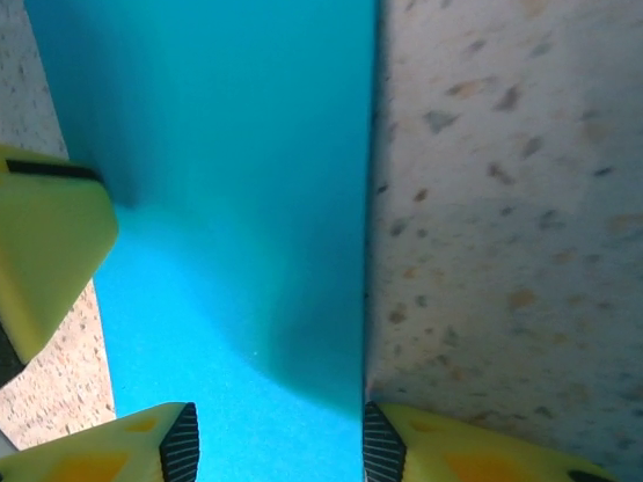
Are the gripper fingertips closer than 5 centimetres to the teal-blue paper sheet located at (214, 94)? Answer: No
